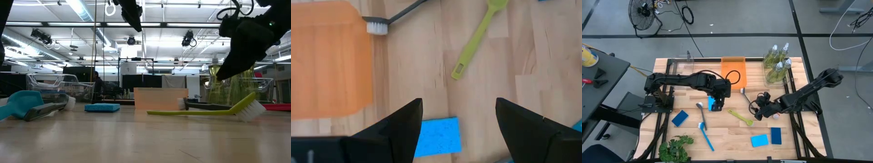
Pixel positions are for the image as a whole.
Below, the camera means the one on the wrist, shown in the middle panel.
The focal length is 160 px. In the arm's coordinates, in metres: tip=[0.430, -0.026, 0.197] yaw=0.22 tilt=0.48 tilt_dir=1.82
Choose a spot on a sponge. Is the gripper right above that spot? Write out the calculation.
Sponge: at (435, 135)
Spot straight below the gripper: (453, 101)
Offset right in the image ≈ -0.035 m
Offset up in the image ≈ -0.062 m
Image right, in the arm's axes = (cos(yaw), sin(yaw)) = (cos(0.22), sin(0.22)) = (0.976, 0.218)
Image up, in the arm's axes = (-sin(yaw), cos(yaw)) = (-0.218, 0.976)
Move = offset right × image right + offset up × image up = -0.035 × (0.976, 0.218) + (-0.062) × (-0.218, 0.976) = (-0.021, -0.068) m
New position = tip + move = (0.430, -0.026) + (-0.021, -0.068) = (0.409, -0.094) m
Distance to move = √((-0.021)² + (-0.068)²) = 0.071 m
Lined up (within 0.02 m)? 0.071 ≥ 0.02, so no
